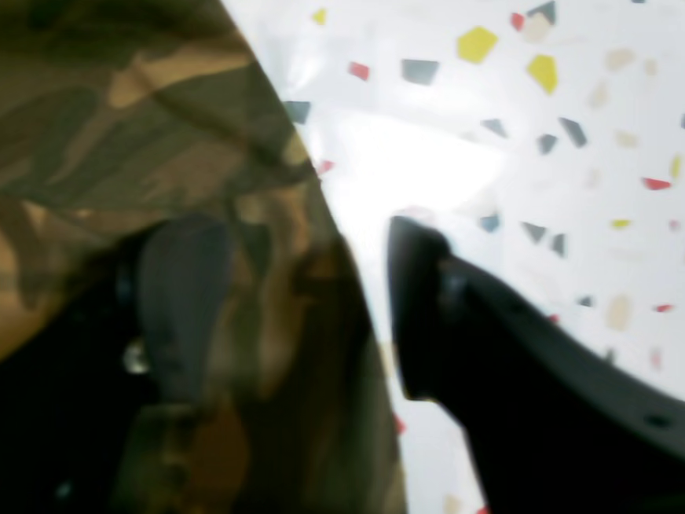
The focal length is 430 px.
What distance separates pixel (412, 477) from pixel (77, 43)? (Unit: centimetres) 15.6 cm
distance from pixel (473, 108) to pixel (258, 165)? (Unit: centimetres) 6.9 cm
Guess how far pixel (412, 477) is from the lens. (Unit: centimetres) 13.9 cm
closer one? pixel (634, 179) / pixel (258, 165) pixel (258, 165)
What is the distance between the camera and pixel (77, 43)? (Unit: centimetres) 10.1 cm
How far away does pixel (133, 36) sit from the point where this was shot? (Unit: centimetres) 10.4 cm
